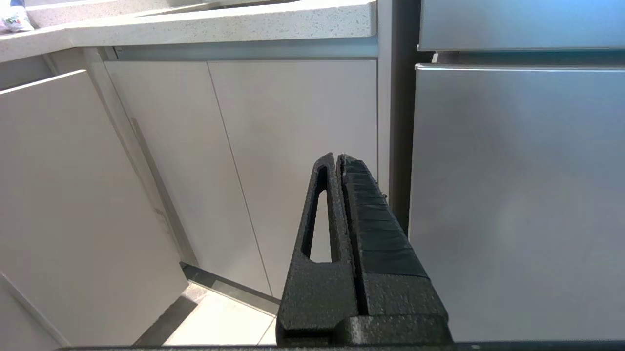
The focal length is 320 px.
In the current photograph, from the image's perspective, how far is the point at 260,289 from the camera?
2.986 feet

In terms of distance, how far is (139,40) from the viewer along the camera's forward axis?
0.57 meters

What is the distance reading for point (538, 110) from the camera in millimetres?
289

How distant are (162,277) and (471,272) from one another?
30.87 inches

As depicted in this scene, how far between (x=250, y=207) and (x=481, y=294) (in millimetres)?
485

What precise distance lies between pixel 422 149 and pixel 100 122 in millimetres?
653

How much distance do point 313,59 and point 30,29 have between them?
26.06 inches

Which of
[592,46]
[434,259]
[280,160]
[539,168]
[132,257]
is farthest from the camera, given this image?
[132,257]

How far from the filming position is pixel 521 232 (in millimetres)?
359

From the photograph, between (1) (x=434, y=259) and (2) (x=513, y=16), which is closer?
(2) (x=513, y=16)

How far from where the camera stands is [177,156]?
0.74 meters

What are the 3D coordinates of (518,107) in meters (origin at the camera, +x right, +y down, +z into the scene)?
(0.204, -0.070, 0.297)

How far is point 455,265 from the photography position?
43.1 centimetres

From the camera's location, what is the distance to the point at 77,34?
63.4cm

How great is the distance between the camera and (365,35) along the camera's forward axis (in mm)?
399

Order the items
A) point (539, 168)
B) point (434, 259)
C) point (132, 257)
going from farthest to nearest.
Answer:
point (132, 257) → point (434, 259) → point (539, 168)

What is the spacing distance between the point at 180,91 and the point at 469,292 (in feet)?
2.04

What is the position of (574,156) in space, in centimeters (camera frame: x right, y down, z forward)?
(25.6, -2.2, 29.2)

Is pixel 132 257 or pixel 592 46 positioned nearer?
pixel 592 46

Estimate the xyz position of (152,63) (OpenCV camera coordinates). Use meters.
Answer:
(-0.312, -0.227, 0.605)

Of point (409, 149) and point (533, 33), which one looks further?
point (409, 149)

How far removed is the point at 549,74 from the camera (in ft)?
0.89

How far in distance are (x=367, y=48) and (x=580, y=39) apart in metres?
0.24
